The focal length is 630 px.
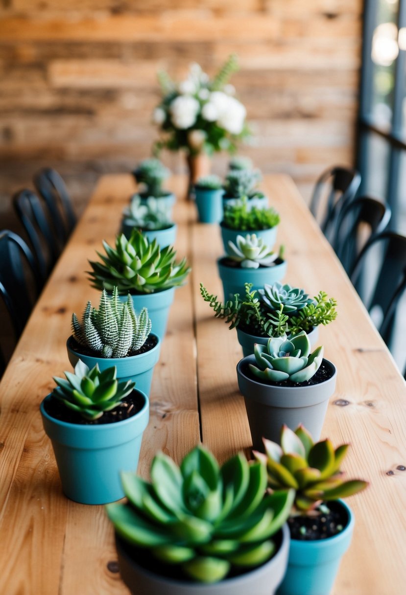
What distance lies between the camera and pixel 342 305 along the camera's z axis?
1.59 m

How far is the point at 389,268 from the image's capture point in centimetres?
184

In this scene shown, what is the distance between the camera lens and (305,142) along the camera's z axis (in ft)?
13.4

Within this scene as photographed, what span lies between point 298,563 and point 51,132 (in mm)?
3744

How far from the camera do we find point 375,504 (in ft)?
2.89

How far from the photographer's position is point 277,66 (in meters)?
3.90

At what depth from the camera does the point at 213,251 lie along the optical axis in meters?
2.08

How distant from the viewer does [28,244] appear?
13.6 feet

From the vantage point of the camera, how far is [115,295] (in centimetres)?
105

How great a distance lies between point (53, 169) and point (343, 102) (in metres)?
1.88

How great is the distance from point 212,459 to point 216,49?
11.9 ft

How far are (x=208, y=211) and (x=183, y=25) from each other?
6.32 feet

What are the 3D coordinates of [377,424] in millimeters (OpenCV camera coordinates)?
(296, 217, 1066)

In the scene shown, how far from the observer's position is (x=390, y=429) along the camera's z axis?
1055 mm

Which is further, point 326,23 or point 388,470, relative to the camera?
point 326,23

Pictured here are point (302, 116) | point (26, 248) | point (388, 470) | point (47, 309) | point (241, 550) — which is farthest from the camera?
point (302, 116)

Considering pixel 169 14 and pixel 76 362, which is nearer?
pixel 76 362

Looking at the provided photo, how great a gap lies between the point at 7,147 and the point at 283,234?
2440mm

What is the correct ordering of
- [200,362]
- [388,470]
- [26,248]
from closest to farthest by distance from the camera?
[388,470]
[200,362]
[26,248]

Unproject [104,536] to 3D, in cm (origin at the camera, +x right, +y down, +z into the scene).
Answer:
(-13, 32, 83)

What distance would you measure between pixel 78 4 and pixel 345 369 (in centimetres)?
328

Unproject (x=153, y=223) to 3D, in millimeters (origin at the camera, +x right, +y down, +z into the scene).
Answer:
(-145, -217, 1846)

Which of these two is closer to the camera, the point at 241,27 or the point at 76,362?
the point at 76,362
